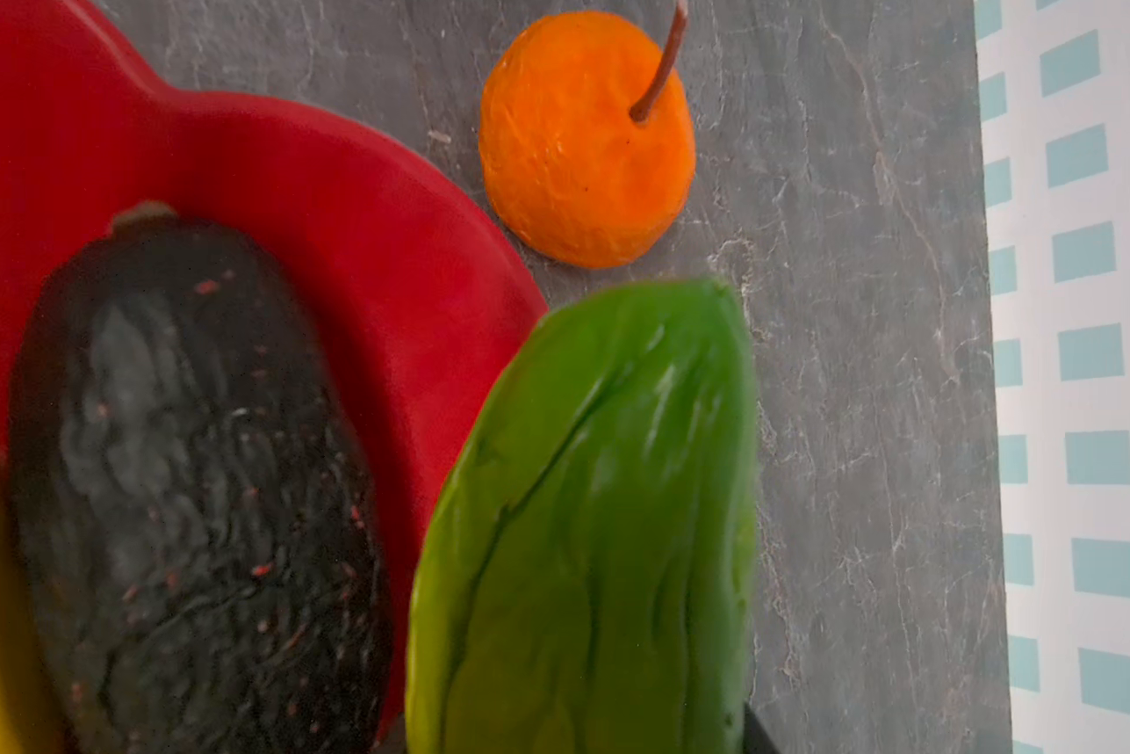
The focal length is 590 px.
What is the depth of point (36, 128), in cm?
8.4
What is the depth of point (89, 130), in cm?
8.5
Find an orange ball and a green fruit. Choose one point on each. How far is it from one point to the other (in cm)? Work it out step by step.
Orange ball: pixel (590, 176), depth ≈ 14.9 cm
Green fruit: pixel (590, 546), depth ≈ 7.3 cm
Offset across the image ≈ 7.0 cm
Depth offset = 14.9 - 7.3 = 7.6 cm
Straight-line distance = √(offset across the image² + depth offset²) = √(7.0² + 7.6²) = 10.3 cm
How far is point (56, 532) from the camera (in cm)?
7.8
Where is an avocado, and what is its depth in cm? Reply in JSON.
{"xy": [186, 465], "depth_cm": 8.1}
